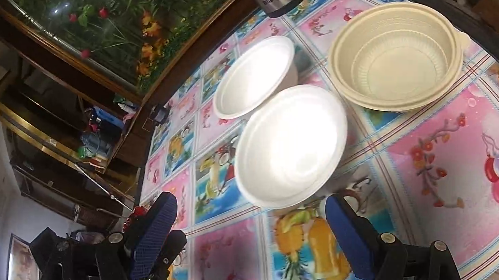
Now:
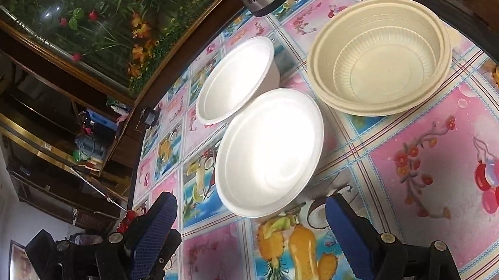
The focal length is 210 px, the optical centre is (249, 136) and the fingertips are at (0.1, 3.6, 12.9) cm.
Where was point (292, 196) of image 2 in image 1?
[312, 190]
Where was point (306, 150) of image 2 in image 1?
[327, 145]
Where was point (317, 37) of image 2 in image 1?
[336, 37]
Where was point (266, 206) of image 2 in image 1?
[286, 199]
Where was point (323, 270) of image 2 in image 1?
[344, 262]
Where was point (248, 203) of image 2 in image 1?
[269, 197]
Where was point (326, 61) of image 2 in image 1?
[345, 60]
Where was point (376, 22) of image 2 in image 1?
[391, 25]
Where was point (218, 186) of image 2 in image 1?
[238, 179]
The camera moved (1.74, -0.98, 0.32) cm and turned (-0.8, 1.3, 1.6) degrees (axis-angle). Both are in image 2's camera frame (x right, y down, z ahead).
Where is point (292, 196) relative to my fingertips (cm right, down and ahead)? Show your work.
Same point in image 1: (312, 190)
Lens distortion: too large to triangulate
Estimated depth ≈ 14.9 cm
Right of the camera ≈ 3.2 cm
Down from the camera ≈ 4.4 cm
From the fingertips = (right, down, depth) - fingertips = (3.2, 4.4, 14.9) - (0.1, 3.6, 12.9) = (3.1, 0.8, 2.0) cm
Would the fingertips close on that exact spot? no
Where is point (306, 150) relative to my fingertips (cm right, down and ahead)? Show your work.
Same point in image 1: (327, 145)
Lens distortion: too large to triangulate
Estimated depth ≈ 20.6 cm
Right of the camera = (x - centre x) · depth / focal length = (306 - 249) · 20.6 / 210 = 5.6 cm
Down from the camera = (y - centre y) · depth / focal length = (150 - 136) · 20.6 / 210 = 1.4 cm
From the fingertips = (right, down, depth) - fingertips = (5.6, 1.4, 20.6) - (0.1, 3.6, 12.9) = (5.5, -2.2, 7.7) cm
Would the fingertips close on that exact spot? no
